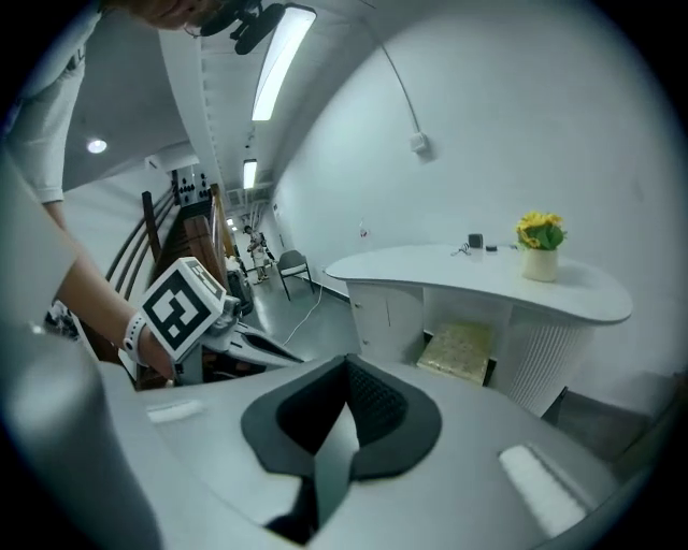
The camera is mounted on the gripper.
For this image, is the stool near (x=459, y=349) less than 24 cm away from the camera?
No
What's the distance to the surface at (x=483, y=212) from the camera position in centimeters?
61
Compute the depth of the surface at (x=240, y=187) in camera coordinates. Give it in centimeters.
323
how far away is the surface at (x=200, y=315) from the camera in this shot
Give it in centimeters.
11
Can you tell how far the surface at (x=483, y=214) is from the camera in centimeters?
62
